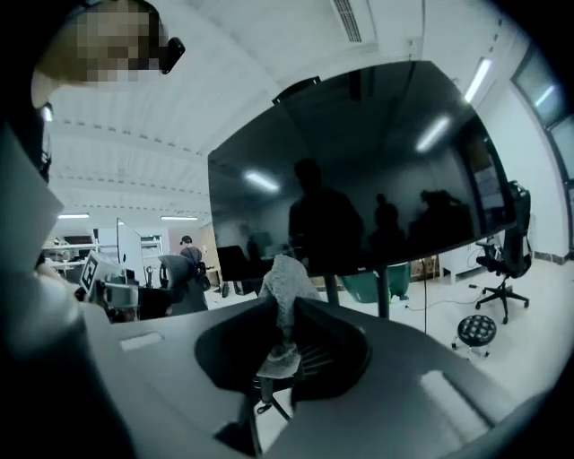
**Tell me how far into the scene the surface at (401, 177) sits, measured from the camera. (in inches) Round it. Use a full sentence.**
Seen from the camera, the surface at (401, 177) lies at a depth of 12 inches.

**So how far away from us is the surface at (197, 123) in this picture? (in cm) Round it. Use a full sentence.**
The distance from the camera to the surface at (197, 123) is 138 centimeters.

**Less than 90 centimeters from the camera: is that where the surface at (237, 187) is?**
yes

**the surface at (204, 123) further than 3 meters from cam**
no

